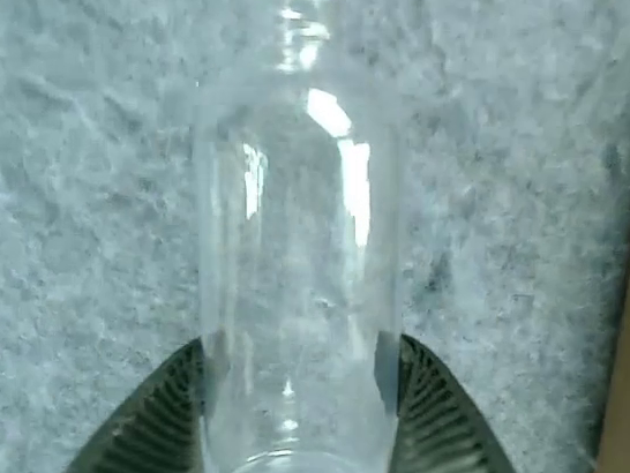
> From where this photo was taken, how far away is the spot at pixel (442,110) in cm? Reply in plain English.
The spot at pixel (442,110) is at a depth of 17 centimeters.
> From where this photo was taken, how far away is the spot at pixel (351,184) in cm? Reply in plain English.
The spot at pixel (351,184) is at a depth of 15 centimeters.
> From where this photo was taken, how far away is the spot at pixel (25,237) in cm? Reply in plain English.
The spot at pixel (25,237) is at a depth of 15 centimeters.
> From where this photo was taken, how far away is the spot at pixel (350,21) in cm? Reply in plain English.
The spot at pixel (350,21) is at a depth of 17 centimeters.
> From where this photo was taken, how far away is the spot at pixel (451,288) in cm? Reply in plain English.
The spot at pixel (451,288) is at a depth of 17 centimeters.
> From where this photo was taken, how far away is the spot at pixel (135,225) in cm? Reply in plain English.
The spot at pixel (135,225) is at a depth of 16 centimeters.
